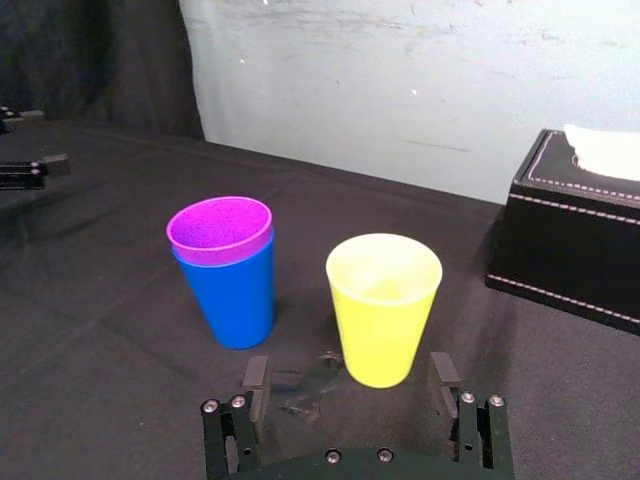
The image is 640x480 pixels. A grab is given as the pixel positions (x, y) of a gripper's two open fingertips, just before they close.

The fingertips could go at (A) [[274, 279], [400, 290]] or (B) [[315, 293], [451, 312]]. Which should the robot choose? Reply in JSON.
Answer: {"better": "B", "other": "finger_hits_object"}

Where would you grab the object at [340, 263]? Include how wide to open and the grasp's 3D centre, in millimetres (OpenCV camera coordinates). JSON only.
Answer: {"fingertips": [[311, 298], [453, 309]], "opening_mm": 84, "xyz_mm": [34, 35, 236]}

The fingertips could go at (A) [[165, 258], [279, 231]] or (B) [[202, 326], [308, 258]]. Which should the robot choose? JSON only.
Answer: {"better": "A", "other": "slips"}

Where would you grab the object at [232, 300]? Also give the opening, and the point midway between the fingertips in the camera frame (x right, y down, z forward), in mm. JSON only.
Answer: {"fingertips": [[161, 273], [291, 246]], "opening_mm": 85, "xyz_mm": [-62, 9, 259]}

